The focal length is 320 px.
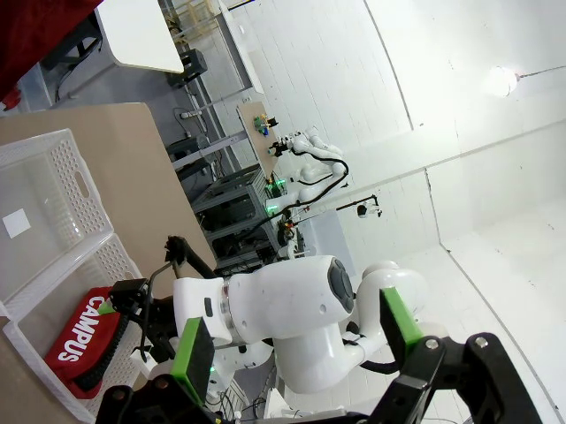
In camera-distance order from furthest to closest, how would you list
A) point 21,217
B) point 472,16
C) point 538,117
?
1. point 538,117
2. point 472,16
3. point 21,217

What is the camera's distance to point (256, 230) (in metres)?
2.919

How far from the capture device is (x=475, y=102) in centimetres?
341.8

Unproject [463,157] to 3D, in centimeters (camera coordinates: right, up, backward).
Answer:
(235.0, 78.6, -371.6)

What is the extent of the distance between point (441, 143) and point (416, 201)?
843 mm

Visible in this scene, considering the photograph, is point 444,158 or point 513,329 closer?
point 513,329

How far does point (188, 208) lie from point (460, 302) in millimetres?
3086

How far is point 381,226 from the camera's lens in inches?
165.52

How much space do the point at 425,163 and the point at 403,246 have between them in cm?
119.3

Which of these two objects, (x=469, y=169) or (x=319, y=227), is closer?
(x=319, y=227)

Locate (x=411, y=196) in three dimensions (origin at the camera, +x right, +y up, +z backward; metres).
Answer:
(1.675, 0.278, -4.008)

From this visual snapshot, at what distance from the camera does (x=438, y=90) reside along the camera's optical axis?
3462mm

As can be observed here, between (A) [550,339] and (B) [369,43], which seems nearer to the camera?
(A) [550,339]

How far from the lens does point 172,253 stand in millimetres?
372

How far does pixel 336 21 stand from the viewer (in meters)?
3.349

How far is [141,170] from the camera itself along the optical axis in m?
0.803

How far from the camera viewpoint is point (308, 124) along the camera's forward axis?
389.1 cm

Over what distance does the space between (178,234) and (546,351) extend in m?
2.915

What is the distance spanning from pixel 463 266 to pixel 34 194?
161.71 inches

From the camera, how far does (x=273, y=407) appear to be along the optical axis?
1.139 meters

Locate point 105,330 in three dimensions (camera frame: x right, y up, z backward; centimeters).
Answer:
(-27.8, -17.6, -42.6)

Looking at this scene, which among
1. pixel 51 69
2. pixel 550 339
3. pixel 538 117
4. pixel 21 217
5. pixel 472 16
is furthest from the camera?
pixel 538 117

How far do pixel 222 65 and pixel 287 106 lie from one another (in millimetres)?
1001
